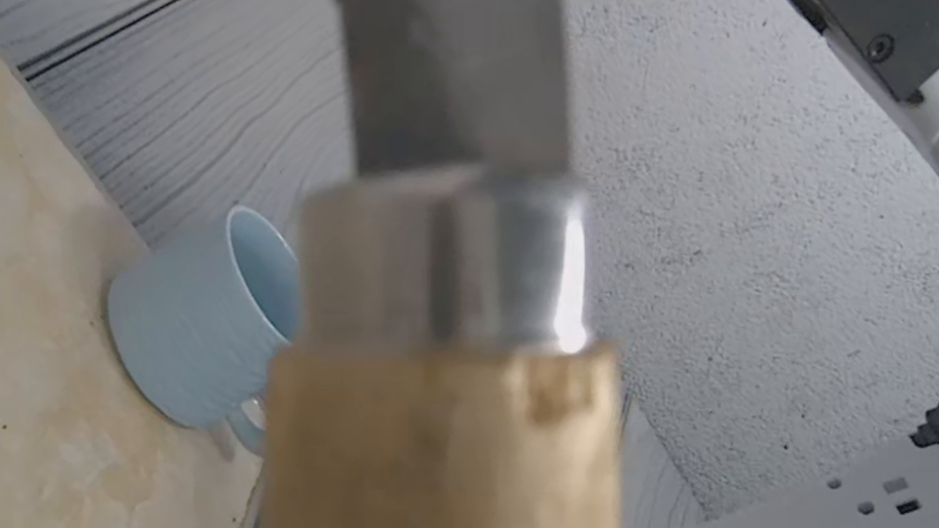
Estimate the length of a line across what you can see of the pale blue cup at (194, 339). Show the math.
True size ~ 11.7 cm
Opposite edges: (171, 420), (233, 207)
Size in pixels = sqrt((233 - 171)**2 + (420 - 207)**2) = 222 px
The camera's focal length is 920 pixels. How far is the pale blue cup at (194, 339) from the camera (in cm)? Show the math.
Depth = focal length * true size / size in pixels = 920 * 11.7 / 222 = 48.5 cm
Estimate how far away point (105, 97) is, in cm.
61.4
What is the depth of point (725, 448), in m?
0.703
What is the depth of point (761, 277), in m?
0.644
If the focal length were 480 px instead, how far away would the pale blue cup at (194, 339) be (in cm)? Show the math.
Depth = focal length * true size / size in pixels = 480 * 11.7 / 222 = 25.3 cm
